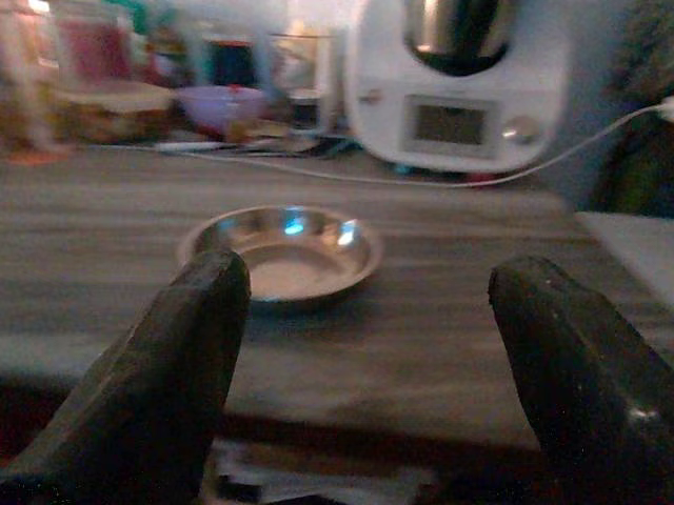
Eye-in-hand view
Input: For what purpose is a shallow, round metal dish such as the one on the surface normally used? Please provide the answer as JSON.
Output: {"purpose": "holding or serving food"}
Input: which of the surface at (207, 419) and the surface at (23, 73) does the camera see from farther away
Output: surface at (23, 73)
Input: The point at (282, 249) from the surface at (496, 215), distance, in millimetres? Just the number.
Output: 250
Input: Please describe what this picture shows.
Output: The picture shows a shiny, shallow metal dish on a wood-patterned surface between two dark gripper fingers, with a white appliance and assorted household items in the background.
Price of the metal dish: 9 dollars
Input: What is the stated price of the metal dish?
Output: 9 dollars
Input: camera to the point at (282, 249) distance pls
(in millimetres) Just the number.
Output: 341
